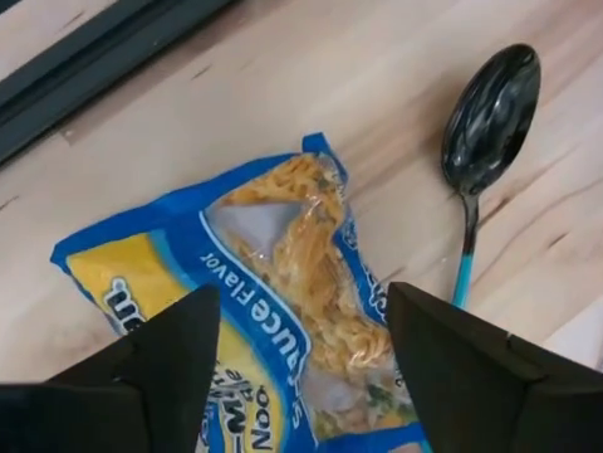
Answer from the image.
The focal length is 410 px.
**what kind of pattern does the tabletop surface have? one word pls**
woodgrain

**Need depth of the spot at 539,359 from the camera. Measure in cm. Tell me briefly.**
Roughly 6.8 centimetres from the viewpoint.

**Report the depth value at the spot at 579,313. Measure in cm. Tell me briefly.**
22.5 centimetres from the camera.

**Identify the one closer to the camera: the spot at 439,160 or the packet at 283,283. Tell me briefly.**
The packet at 283,283 sits closer.

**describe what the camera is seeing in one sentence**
Two dark gripper fingers are over a blue and yellow noodle packet on a light wooden surface, with a black spoon with a teal handle to the right and a dark bar in the top left corner.

